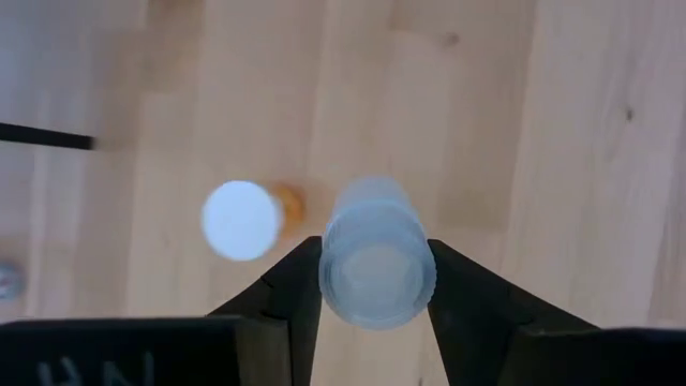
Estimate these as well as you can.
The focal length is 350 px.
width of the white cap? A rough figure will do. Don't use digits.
Five centimetres.

